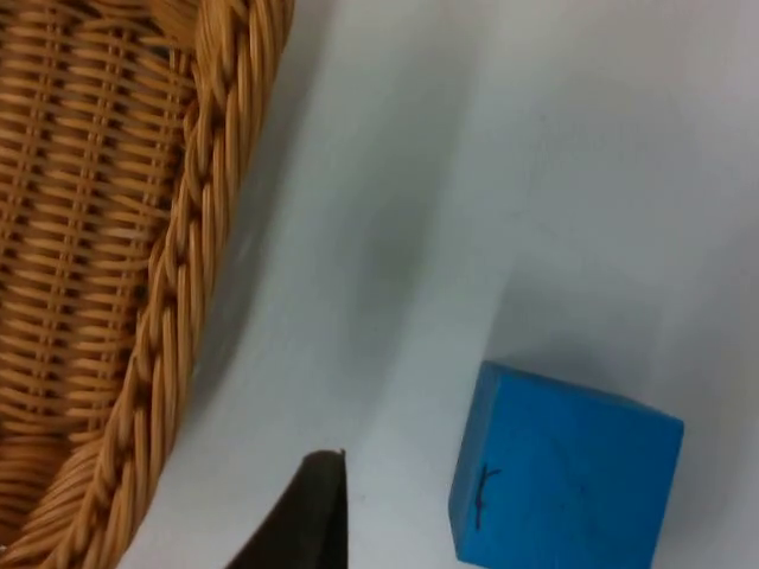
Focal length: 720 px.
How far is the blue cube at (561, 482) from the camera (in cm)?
20.1
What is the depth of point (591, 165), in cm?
23.5
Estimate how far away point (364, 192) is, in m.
0.239
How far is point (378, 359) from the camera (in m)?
0.239
